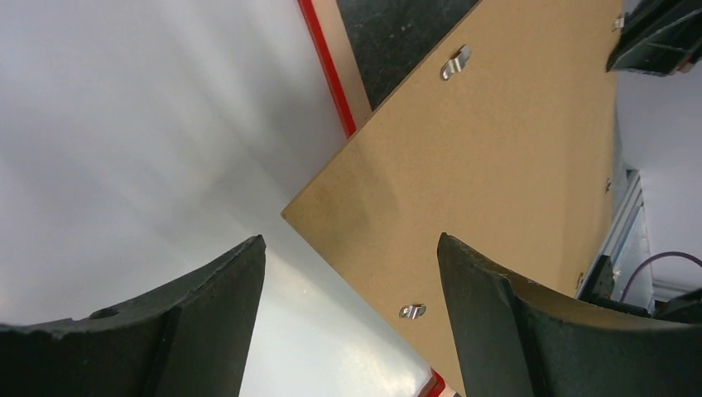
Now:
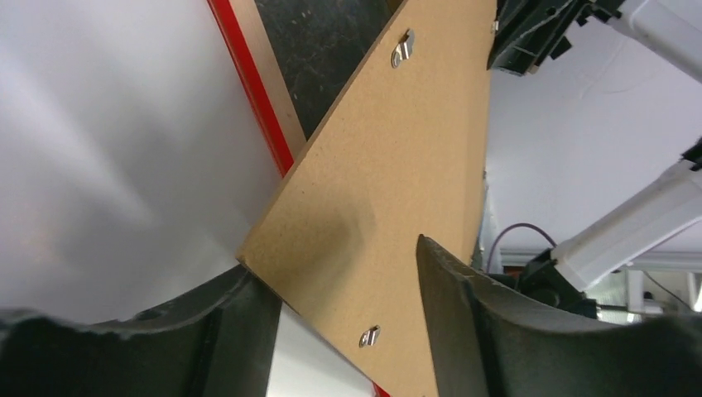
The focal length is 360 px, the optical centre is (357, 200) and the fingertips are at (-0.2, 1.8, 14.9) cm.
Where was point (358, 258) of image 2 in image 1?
[398, 239]
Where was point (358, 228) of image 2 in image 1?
[397, 213]
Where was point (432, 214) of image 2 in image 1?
[505, 217]
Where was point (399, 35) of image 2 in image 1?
[451, 52]
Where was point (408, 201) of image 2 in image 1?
[465, 203]
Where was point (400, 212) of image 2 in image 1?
[454, 207]
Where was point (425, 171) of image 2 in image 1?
[494, 177]
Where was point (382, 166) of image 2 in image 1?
[429, 165]
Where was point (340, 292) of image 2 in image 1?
[375, 265]
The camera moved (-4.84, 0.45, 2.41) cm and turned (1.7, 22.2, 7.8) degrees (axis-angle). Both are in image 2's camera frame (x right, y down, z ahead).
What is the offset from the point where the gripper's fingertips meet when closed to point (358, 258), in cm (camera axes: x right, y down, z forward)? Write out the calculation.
Match in image 1: (398, 239)
Lens distortion: small
Corrected for the turn = (398, 239) rotated by (-1.7, -22.2, -7.8) degrees = (262, 255)
Disparity in x = 262 − 358 = -96 px
Pixels from centre = 262 − 357 = -95 px
Depth = (focal length × move right − pixels from centre × move ahead) / disparity = (360 × (-4.84) − (-95) × 2.41) / (-96) = (-1742.4 − (-228.95)) / (-96) = -1513.45 / (-96) = 15.8 cm
Right of the camera = (x − centre x) × depth / focal length = (358 − 357) × 15.8 / 360 = 0.0 cm
Down from the camera = (y − centre y) × depth / focal length = (258 − 200) × 15.8 / 360 = 2.5 cm
From the fingertips = (right, down, depth) − fingertips = (0.0, 2.5, 15.8) − (-0.2, 1.8, 14.9) = (0.2, 0.7, 0.9) cm
Between the fingers? maybe
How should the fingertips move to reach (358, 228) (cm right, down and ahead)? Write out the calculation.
Match in image 1: (397, 213)
Lens distortion: small
Corrected for the turn = (397, 213) rotated by (-1.7, -22.2, -7.8) degrees = (257, 228)
Disparity in x = 257 − 358 = -101 px
Pixels from centre = 257 − 357 = -100 px
Depth = (focal length × move right − pixels from centre × move ahead) / disparity = (360 × (-4.84) − (-100) × 2.41) / (-101) = (-1742.4 − (-241)) / (-101) = -1501.4 / (-101) = 14.9 cm
Right of the camera = (x − centre x) × depth / focal length = (358 − 357) × 14.9 / 360 = 0.0 cm
Down from the camera = (y − centre y) × depth / focal length = (228 − 200) × 14.9 / 360 = 1.2 cm
From the fingertips = (right, down, depth) − fingertips = (0.0, 1.2, 14.9) − (-0.2, 1.8, 14.9) = (0.2, -0.6, 0.0) cm
Between the fingers? yes
